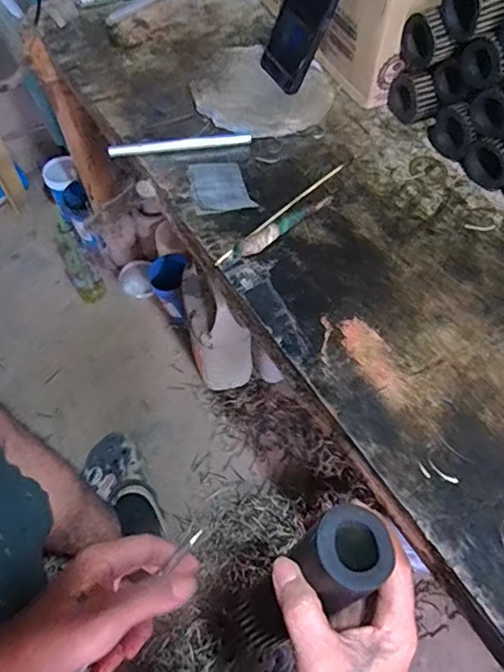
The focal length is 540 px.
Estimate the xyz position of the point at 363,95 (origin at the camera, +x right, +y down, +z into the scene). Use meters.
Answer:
(0.138, -0.296, 0.653)

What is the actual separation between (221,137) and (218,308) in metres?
0.290

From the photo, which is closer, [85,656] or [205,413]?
[85,656]

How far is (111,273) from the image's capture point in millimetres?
1144

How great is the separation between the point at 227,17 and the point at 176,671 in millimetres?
904

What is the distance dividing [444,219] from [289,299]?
0.670ft

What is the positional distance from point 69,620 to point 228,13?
2.482 ft

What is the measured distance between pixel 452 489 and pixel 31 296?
97.2 centimetres

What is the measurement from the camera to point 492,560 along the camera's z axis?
1.315 feet

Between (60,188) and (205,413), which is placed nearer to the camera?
(205,413)

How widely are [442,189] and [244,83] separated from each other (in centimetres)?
27.4

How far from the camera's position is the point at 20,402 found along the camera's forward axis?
1030mm

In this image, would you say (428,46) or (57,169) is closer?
(428,46)

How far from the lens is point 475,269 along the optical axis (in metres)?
0.541

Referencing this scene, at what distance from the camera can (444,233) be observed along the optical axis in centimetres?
56.6

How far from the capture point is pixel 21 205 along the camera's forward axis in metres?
1.243

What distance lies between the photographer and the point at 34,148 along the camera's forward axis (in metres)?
1.347

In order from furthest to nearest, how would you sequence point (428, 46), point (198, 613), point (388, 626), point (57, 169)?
point (57, 169) → point (198, 613) → point (428, 46) → point (388, 626)

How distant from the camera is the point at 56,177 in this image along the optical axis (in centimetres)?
112.5

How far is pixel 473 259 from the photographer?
0.549m

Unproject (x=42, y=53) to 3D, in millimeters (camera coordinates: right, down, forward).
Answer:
(-298, -402, 756)

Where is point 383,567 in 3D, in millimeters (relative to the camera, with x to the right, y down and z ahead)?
(76, 135, 313)

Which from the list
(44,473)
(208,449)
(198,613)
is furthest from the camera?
(208,449)
